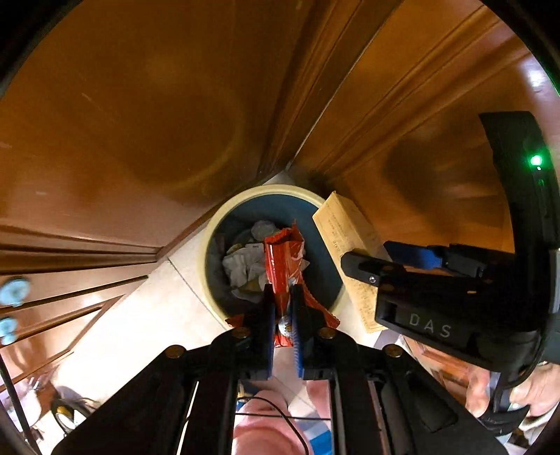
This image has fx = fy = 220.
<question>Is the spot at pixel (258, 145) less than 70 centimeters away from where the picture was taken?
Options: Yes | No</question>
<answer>Yes</answer>
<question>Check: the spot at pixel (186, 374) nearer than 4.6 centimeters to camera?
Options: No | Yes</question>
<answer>No</answer>
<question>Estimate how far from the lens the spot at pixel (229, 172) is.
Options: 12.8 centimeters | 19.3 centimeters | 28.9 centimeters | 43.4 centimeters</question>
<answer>28.9 centimeters</answer>
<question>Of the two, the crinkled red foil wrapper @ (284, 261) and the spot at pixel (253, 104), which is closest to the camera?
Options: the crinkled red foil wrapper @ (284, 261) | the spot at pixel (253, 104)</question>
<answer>the crinkled red foil wrapper @ (284, 261)</answer>
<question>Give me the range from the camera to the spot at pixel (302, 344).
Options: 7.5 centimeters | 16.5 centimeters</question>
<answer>7.5 centimeters</answer>
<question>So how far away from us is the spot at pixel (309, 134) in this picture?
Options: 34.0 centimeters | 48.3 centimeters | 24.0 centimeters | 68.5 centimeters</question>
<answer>34.0 centimeters</answer>
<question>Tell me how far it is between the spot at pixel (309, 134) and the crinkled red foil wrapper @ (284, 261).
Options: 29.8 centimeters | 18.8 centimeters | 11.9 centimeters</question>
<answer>29.8 centimeters</answer>
